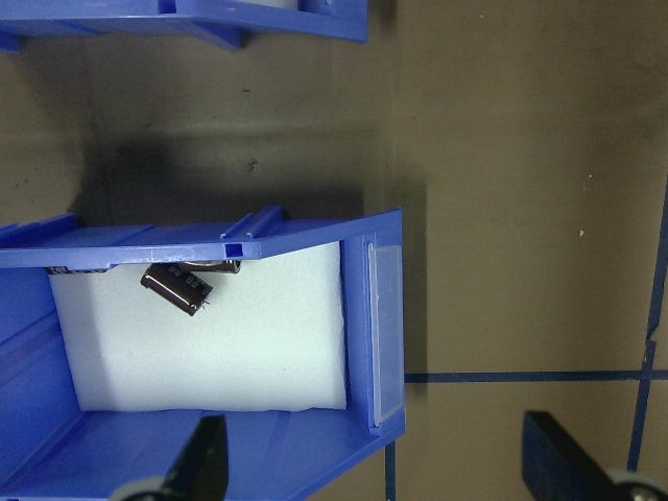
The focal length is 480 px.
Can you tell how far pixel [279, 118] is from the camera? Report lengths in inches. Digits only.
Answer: 16.0
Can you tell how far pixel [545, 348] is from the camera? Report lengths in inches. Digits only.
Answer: 17.5
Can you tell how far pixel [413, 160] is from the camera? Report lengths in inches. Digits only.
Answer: 16.1
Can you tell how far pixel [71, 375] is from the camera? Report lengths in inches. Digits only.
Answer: 17.5
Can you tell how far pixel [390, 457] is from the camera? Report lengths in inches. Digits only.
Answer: 19.1
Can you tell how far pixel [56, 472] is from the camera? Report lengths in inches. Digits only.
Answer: 14.9
